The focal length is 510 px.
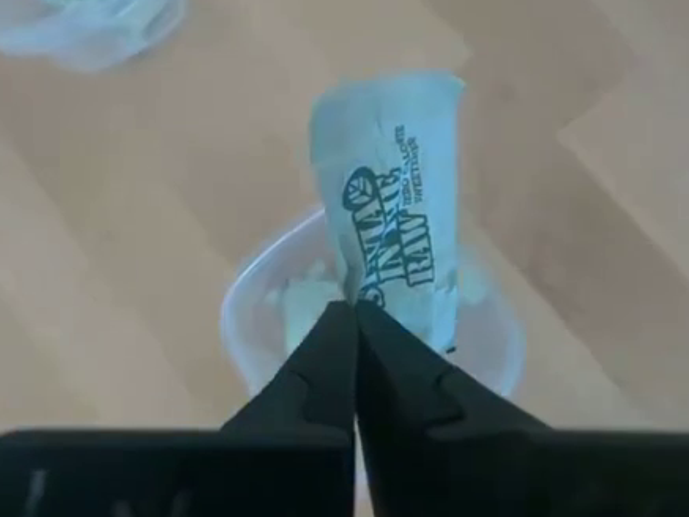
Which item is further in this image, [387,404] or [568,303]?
[568,303]

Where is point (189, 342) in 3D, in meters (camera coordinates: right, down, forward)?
(-0.068, 0.037, 0.221)

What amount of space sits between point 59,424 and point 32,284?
0.07 m

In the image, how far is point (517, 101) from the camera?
217 mm

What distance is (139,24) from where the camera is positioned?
22.0 centimetres

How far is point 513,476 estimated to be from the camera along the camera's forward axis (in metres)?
0.04

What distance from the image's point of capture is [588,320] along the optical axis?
21.3cm

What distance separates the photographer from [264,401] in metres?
0.06

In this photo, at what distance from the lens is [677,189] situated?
213mm

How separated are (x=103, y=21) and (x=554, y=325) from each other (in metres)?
0.23

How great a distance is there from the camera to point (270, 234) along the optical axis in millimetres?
220

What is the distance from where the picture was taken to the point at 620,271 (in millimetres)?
213

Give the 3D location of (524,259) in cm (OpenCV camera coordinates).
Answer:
(7.2, 0.0, 21.5)

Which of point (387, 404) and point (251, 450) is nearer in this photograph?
point (251, 450)

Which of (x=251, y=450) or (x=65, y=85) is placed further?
(x=65, y=85)

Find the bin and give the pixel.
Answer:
[253,308]

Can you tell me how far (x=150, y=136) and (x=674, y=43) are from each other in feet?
0.73

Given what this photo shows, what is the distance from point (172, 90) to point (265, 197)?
2.60 inches
